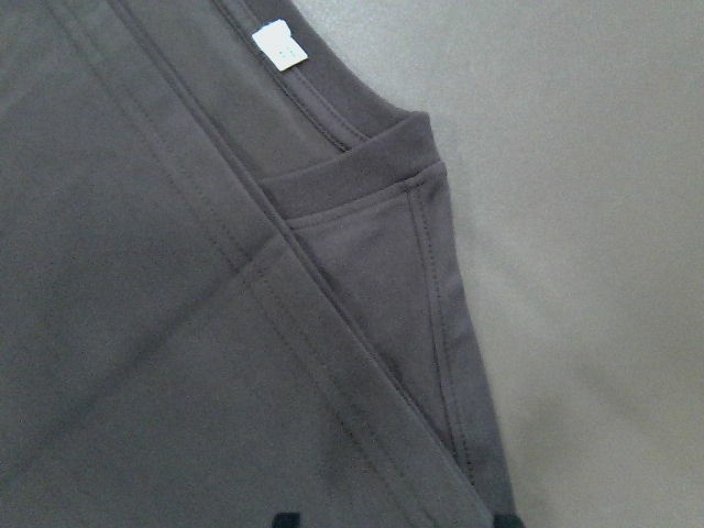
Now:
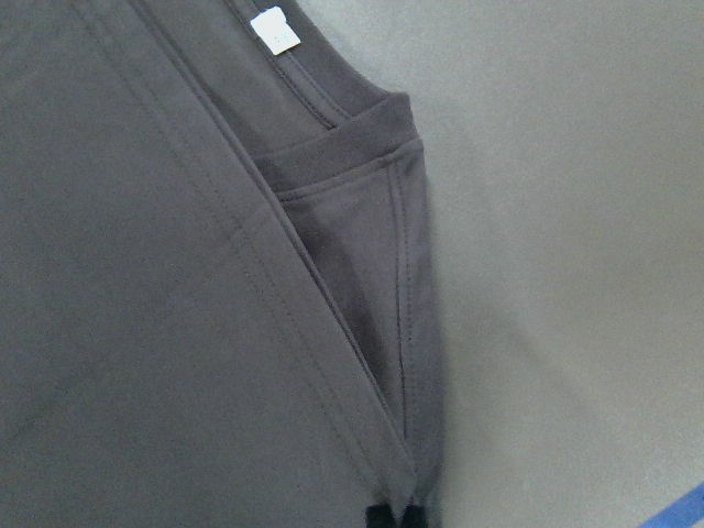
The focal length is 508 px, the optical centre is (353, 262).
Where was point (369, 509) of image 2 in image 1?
out of view
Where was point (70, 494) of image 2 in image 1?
out of view
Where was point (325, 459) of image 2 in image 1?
out of view
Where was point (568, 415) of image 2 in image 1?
[661, 506]
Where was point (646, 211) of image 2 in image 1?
out of view
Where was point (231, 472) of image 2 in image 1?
out of view
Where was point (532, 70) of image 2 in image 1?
[601, 107]
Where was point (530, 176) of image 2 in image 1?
[604, 225]
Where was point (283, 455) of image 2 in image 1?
out of view
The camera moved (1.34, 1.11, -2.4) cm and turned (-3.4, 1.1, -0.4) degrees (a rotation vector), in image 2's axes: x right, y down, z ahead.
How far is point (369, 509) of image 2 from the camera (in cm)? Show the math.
Match in image 1: out of view, so can't triangulate
Depth: about 17.9 cm
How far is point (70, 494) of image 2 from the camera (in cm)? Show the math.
Match in image 1: out of view, so can't triangulate
Depth: about 20.6 cm
